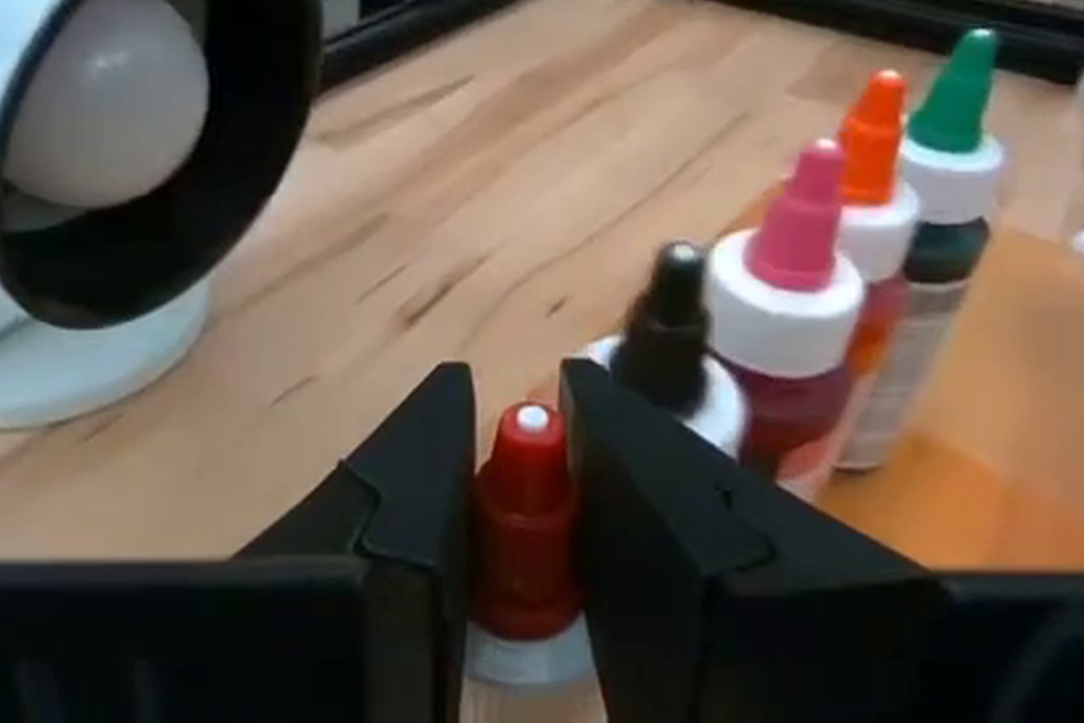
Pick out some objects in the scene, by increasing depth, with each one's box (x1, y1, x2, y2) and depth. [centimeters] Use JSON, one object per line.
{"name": "pink capped bottle", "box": [707, 140, 865, 480], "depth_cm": 14.1}
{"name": "orange capped bottle", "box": [781, 71, 920, 501], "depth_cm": 16.5}
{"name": "green capped bottle", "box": [839, 29, 1005, 470], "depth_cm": 18.6}

